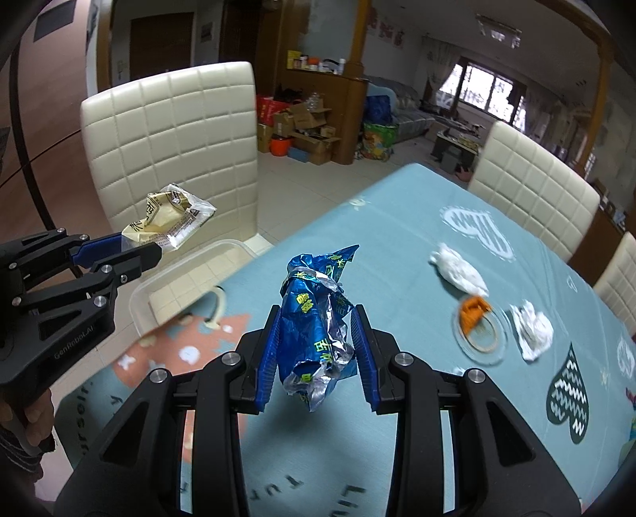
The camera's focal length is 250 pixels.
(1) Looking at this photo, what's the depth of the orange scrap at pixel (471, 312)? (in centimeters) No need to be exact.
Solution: Looks like 22 cm.
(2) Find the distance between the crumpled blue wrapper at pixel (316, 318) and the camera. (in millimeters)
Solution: About 94 mm.
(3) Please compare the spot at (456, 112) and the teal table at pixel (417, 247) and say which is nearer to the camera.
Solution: The nearer one is the teal table at pixel (417, 247).
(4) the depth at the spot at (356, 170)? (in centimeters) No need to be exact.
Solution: Roughly 219 cm from the viewpoint.
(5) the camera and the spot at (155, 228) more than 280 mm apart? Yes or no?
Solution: no
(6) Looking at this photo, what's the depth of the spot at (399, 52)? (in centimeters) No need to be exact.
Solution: 321 cm.
